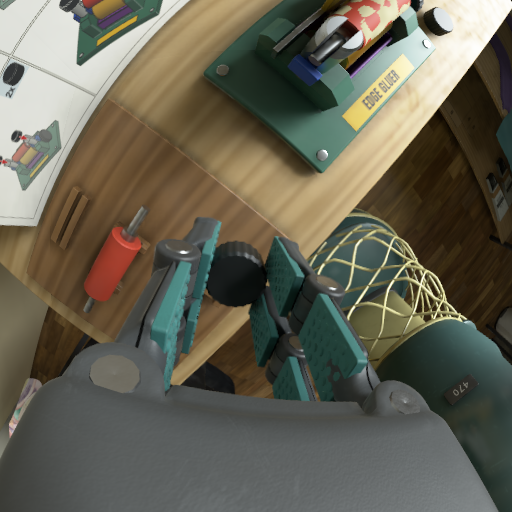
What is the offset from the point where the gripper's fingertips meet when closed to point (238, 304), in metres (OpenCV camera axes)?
(0.001, 0.011, 0.009)

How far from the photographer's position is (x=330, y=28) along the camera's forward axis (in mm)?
89

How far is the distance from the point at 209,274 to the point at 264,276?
0.090 feet

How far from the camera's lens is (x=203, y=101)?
7.35 inches

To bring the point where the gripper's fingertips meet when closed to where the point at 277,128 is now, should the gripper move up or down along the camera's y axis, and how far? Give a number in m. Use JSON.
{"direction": "up", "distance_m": 0.116}

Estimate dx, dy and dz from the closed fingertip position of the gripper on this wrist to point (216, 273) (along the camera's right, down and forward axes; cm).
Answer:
(-1.0, -0.6, 0.1)

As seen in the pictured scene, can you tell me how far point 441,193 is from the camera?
107.5 centimetres

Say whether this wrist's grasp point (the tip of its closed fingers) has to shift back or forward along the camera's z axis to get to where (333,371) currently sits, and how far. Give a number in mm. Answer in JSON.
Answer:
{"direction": "back", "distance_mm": 64}

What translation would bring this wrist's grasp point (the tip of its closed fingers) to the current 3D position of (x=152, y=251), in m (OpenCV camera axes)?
(-0.083, -0.019, 0.096)

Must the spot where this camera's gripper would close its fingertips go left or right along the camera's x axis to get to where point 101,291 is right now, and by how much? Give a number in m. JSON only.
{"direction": "left", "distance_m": 0.122}

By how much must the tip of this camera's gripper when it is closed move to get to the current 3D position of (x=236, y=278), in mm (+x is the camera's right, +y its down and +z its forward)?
(0, -4, 3)

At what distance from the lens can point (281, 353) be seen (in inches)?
4.00

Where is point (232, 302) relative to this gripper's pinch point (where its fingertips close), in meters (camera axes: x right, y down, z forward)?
(-0.003, 0.010, 0.008)

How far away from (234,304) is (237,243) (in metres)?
0.032

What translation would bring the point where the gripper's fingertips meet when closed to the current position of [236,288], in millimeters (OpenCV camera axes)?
(0, 2, 5)

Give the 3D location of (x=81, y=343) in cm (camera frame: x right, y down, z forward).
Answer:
(-86.7, 43.5, 105.5)

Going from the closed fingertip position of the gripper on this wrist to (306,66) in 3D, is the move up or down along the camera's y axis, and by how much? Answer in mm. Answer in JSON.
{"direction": "up", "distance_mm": 128}

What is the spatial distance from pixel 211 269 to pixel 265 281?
28 mm

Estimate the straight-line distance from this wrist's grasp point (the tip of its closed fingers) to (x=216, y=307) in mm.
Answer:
131

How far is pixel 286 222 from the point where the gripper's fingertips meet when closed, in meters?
0.121
